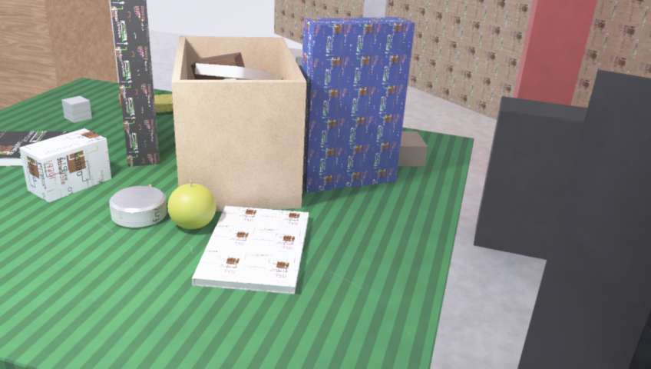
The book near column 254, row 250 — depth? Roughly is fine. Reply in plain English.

Seen from the camera, the book near column 254, row 250 lies at a depth of 84 centimeters.

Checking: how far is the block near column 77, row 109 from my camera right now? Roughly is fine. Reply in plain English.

The estimated depth of the block near column 77, row 109 from the camera is 127 centimeters.

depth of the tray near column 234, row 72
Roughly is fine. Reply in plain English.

In this image, the depth of the tray near column 234, row 72 is roughly 99 centimeters.

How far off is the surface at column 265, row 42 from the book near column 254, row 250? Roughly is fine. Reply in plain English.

The straight-line distance between the book near column 254, row 250 and the surface at column 265, row 42 is 48 centimeters.

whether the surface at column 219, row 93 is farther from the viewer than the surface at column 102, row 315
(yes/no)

yes

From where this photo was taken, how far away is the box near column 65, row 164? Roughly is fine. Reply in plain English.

The box near column 65, row 164 lies at roughly 96 centimeters from the camera.

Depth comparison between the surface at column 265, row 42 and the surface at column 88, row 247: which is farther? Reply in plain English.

Of the two, the surface at column 265, row 42 and the surface at column 88, row 247, the farther is the surface at column 265, row 42.

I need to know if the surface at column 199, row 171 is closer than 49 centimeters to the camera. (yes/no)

no

